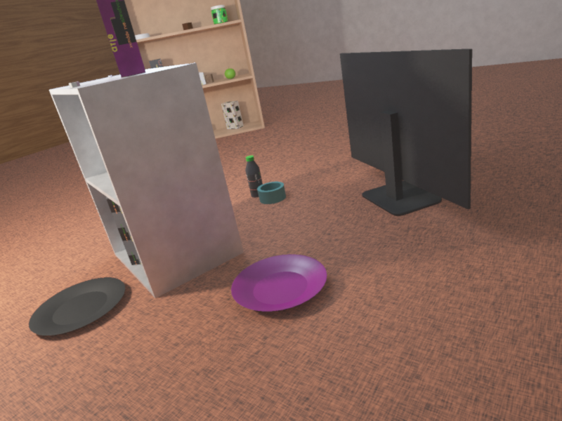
how much farther the monitor seen at (412, 124) is than the spot at (254, 334): 28.3 cm
the bottle seen at (253, 176) observed depth: 148.8 cm
measured depth of the spot at (163, 279): 101.6 cm
